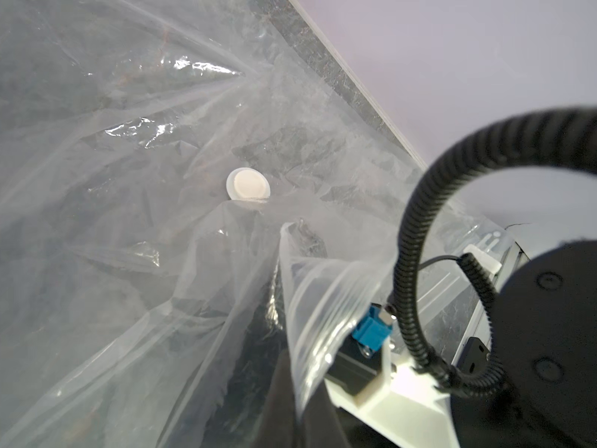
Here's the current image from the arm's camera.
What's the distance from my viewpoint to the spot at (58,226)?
approximately 23.1 cm

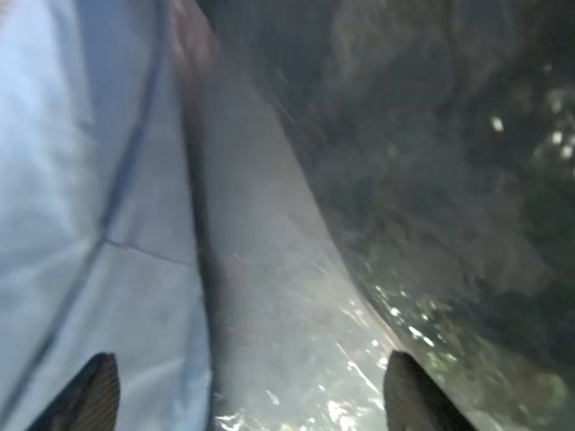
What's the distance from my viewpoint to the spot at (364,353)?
approximately 16.1 cm

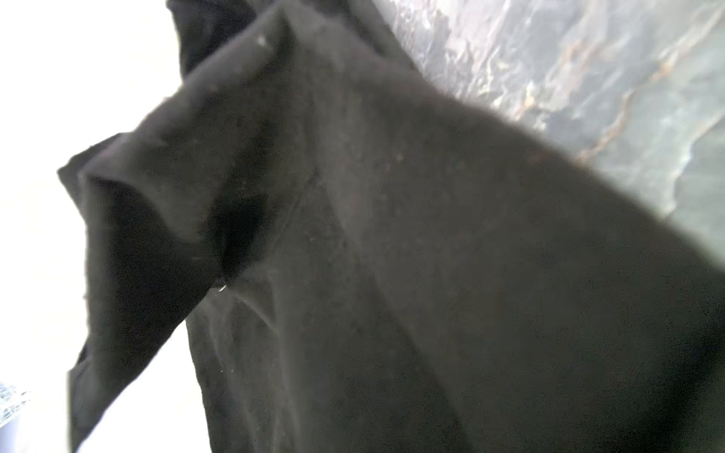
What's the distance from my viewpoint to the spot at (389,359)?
approximately 8.5 cm

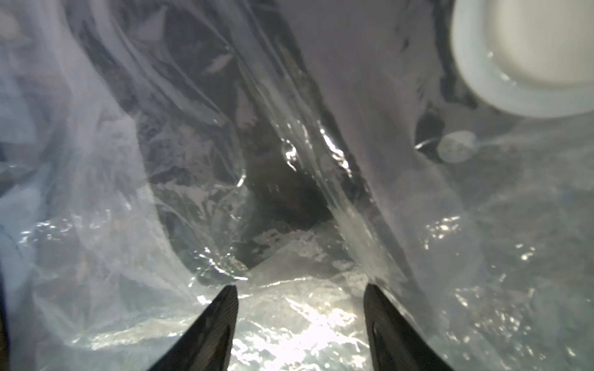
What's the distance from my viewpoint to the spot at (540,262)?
approximately 8.4 cm

